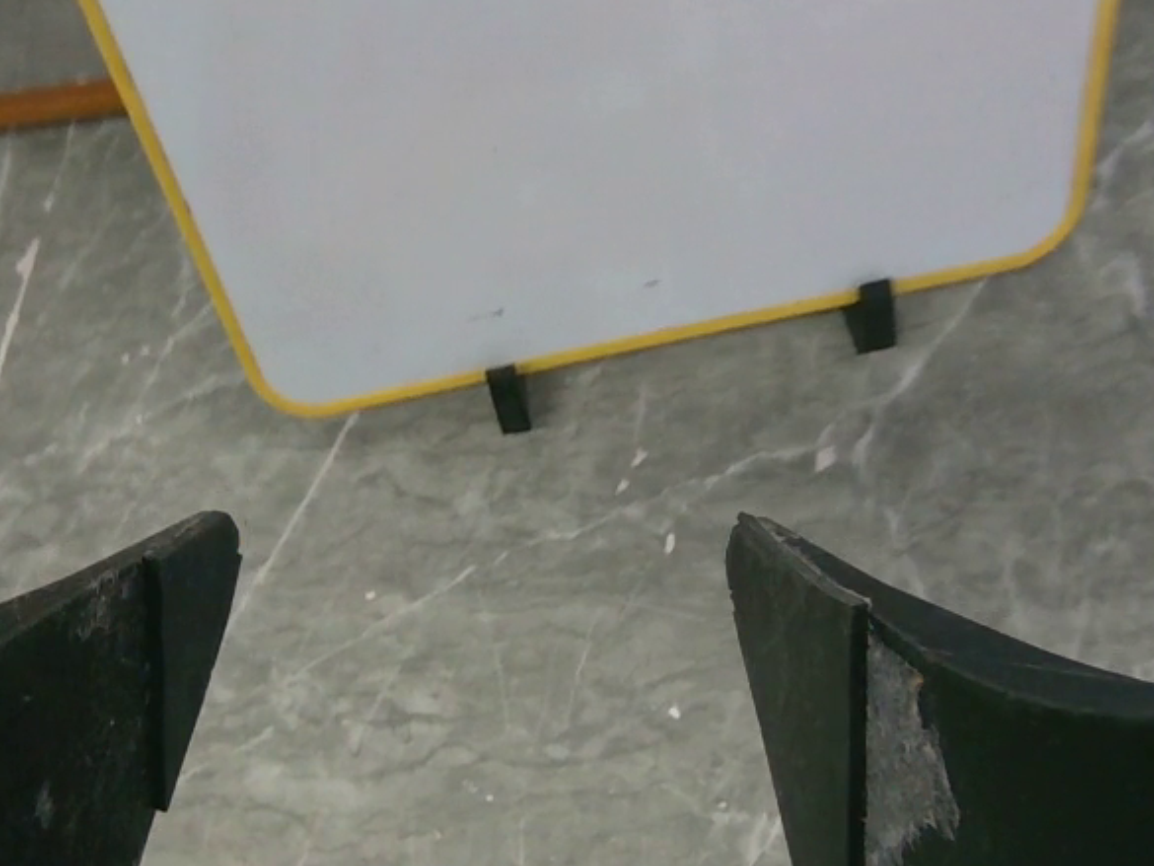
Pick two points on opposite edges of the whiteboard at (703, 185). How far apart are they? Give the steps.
True size ≈ 35.5 cm
Edge pixels: (166, 185), (1083, 185)
Apparent size = 1083 - 166 = 917 px
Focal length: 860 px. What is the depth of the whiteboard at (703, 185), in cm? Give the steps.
Depth = focal length · true size / apparent size = 860 · 35.5 / 917 = 33.3 cm
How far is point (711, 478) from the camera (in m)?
0.37
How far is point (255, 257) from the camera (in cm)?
33.5
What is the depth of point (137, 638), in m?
0.11
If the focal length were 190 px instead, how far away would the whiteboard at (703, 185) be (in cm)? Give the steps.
Depth = focal length · true size / apparent size = 190 · 35.5 / 917 = 7.4 cm
